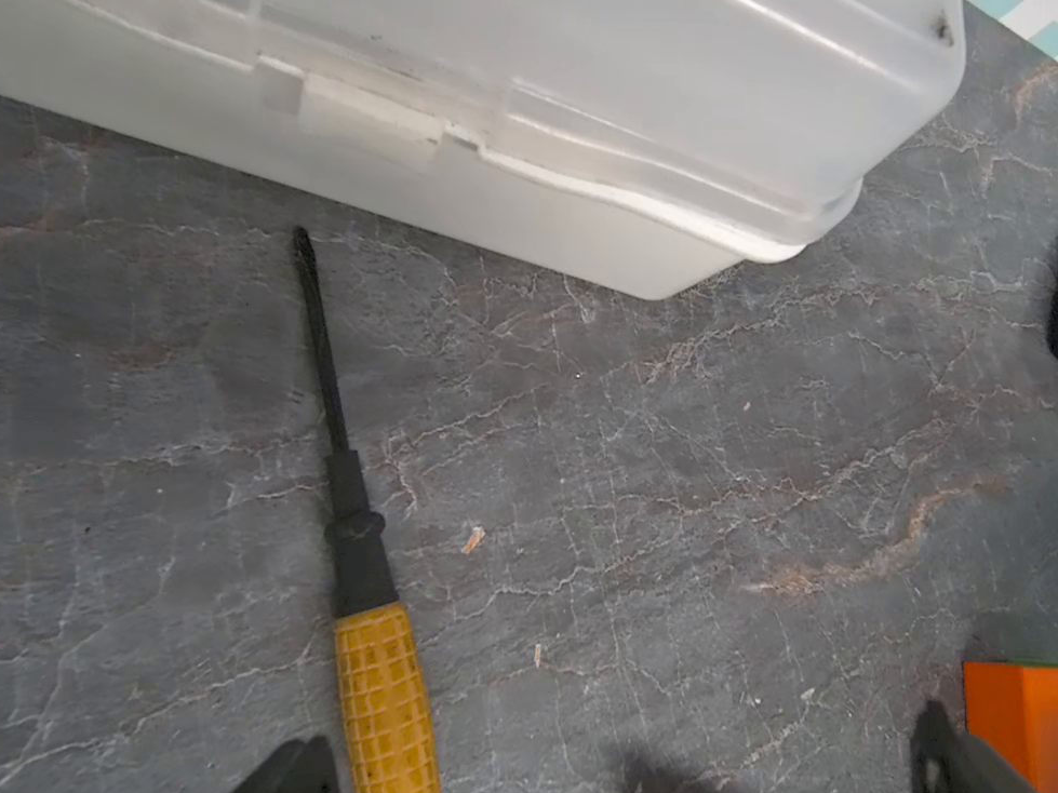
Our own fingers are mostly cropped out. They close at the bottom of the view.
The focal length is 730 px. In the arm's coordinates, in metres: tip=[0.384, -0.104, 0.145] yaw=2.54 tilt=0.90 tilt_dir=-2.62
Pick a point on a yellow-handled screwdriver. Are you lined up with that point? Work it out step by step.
Yellow-handled screwdriver: pixel (385, 725)
Where the gripper would land, going straight down: (411, 711)
Offset right in the image ≈ -0.006 m
Offset up in the image ≈ -0.003 m
Image right, in the arm's axes = (cos(yaw), sin(yaw)) = (cos(2.54), sin(2.54)) = (-0.824, 0.566)
Image up, in the arm's axes = (-sin(yaw), cos(yaw)) = (-0.566, -0.824)
Move = offset right · image right + offset up · image up = -0.006 · (-0.824, 0.566) + (-0.003) · (-0.566, -0.824) = (0.007, -0.001) m
New position = tip + move = (0.384, -0.104) + (0.007, -0.001) = (0.391, -0.105) m
Distance to move = √(0.007² + (-0.001)²) = 0.007 m
Lined up (within 0.02 m)? 0.007 < 0.02, so yes
